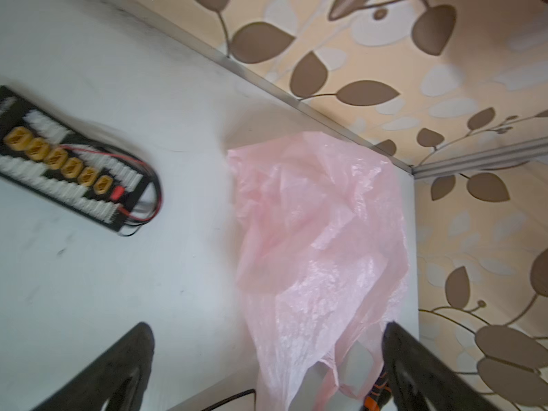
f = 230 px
### How far does the plastic bag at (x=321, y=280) sit to either side of the jaws, in centimeters? Return JSON. Count right as positive.
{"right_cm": 5.9}

### In the direction the fingers point, how far is the connector board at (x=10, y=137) ahead of the jaws, in centimeters? Return JSON.
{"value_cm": 14.2}

### Estimate how far the connector board sits to the left or right of the gripper tips. Answer in centimeters. Return JSON. Count right as positive.
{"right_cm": -22.1}

### What's the approach distance from the fingertips to the plastic bag, in centimeters? Return JSON.
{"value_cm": 12.8}

